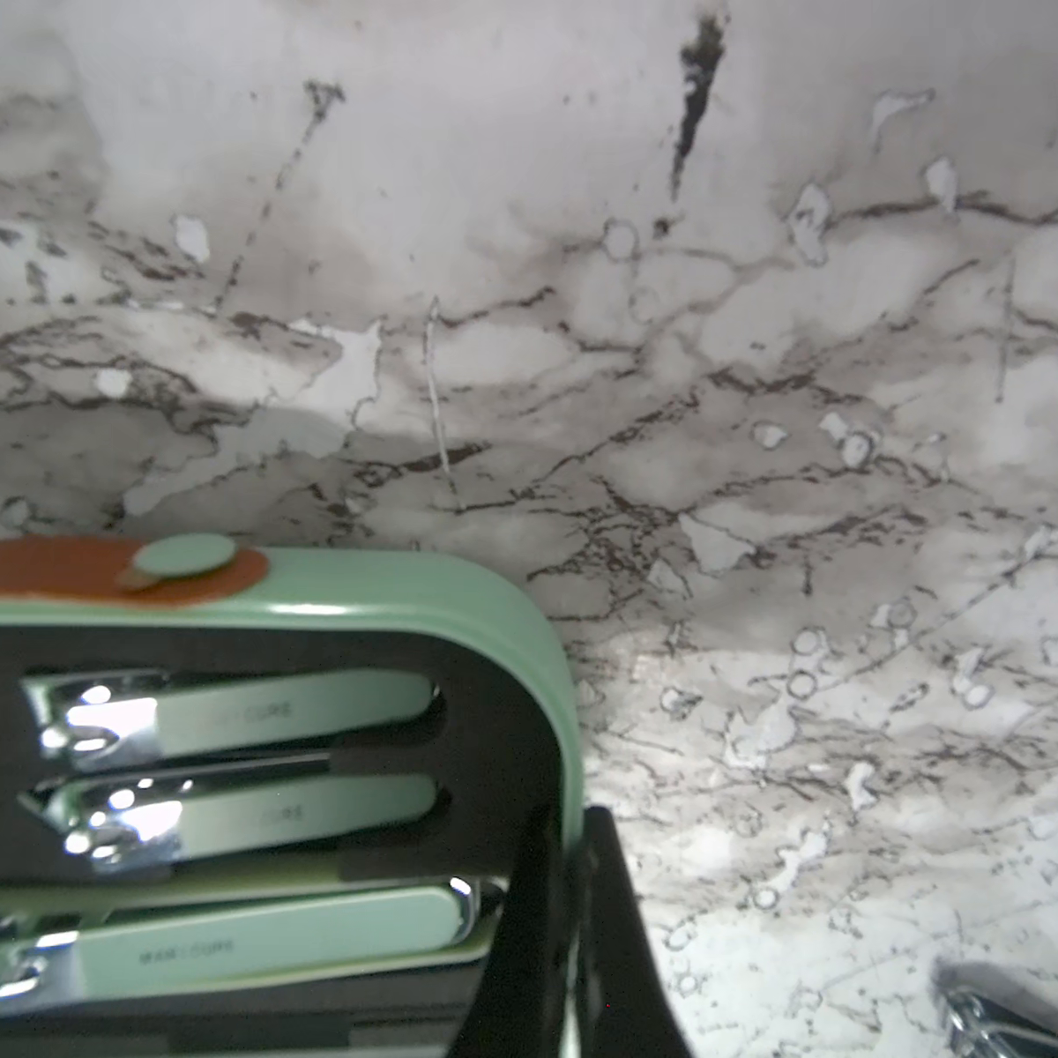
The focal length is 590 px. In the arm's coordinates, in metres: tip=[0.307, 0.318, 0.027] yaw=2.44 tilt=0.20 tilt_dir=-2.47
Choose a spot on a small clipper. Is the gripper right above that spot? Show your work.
Small clipper: pixel (123, 718)
Spot straight below the gripper: (571, 779)
Offset right in the image ≈ -0.060 m
Offset up in the image ≈ 0.028 m
Image right, in the arm's axes = (cos(yaw), sin(yaw)) = (cos(2.44), sin(2.44)) = (-0.764, 0.645)
Image up, in the arm's axes = (-sin(yaw), cos(yaw)) = (-0.645, -0.764)
Move = offset right × image right + offset up × image up = -0.060 × (-0.764, 0.645) + 0.028 × (-0.645, -0.764) = (0.028, -0.060) m
Target = tip + move = (0.307, 0.318) + (0.028, -0.060) = (0.335, 0.258) m
Distance to move = √(0.028² + (-0.060)²) = 0.066 m
Lined up (within 0.02 m)? 0.066 ≥ 0.02, so no
